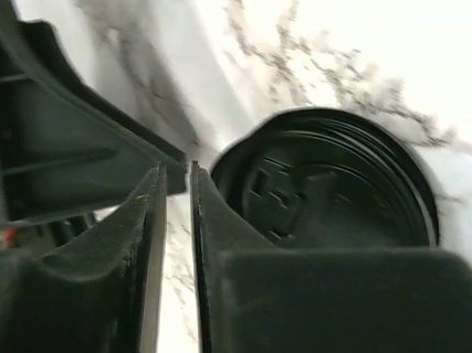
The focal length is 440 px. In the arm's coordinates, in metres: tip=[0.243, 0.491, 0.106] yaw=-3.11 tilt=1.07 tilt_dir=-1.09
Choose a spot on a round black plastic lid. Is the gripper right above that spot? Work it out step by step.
Round black plastic lid: at (322, 179)
Going straight down, the gripper lands at: (263, 168)
Offset right in the image ≈ 0.026 m
Offset up in the image ≈ -0.004 m
Image right, in the arm's axes = (cos(yaw), sin(yaw)) = (cos(-3.11), sin(-3.11)) = (-1.000, -0.032)
Image up, in the arm's axes = (-sin(yaw), cos(yaw)) = (0.032, -1.000)
Move = offset right × image right + offset up × image up = 0.026 × (-1.000, -0.032) + (-0.004) × (0.032, -1.000) = (-0.026, 0.003) m
New position = tip + move = (0.243, 0.491) + (-0.026, 0.003) = (0.217, 0.494) m
Length of the move = √((-0.026)² + 0.003²) = 0.026 m
Lined up (within 0.02 m)? 0.026 ≥ 0.02, so no
